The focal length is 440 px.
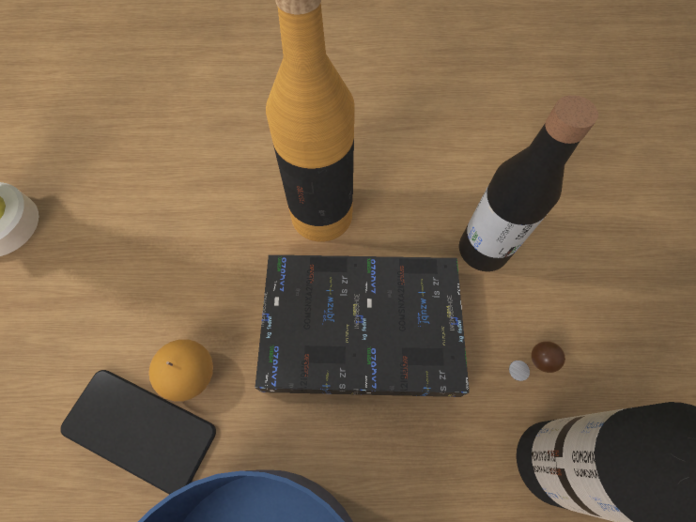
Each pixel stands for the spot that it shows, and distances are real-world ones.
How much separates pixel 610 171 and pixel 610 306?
18.7 cm

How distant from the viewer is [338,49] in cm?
65.6

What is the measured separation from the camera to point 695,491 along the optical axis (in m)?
0.231

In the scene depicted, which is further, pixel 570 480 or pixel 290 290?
pixel 290 290

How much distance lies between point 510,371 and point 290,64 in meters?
0.367

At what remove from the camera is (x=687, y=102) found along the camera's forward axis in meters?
0.614

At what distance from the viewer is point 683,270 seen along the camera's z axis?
514 millimetres

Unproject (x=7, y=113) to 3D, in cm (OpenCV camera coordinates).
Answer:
(-47.8, -20.8, 60.7)

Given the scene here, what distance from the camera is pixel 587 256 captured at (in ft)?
1.709

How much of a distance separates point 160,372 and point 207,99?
15.38 inches

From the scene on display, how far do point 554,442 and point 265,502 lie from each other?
26.4 centimetres

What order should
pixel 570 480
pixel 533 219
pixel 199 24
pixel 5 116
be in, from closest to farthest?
pixel 570 480 < pixel 533 219 < pixel 5 116 < pixel 199 24

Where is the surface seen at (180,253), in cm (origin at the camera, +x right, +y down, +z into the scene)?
(-20.0, -1.0, 52.2)

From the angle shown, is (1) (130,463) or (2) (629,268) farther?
(2) (629,268)

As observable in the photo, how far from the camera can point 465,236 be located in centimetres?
49.7

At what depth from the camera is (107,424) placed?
1.439 feet

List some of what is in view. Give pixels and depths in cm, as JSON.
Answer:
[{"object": "bottle", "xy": [525, 187], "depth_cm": 37.1}, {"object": "phone", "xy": [139, 431], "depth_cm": 43.6}, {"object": "ball", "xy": [548, 357], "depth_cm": 44.4}]

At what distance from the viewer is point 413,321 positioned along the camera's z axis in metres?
0.453
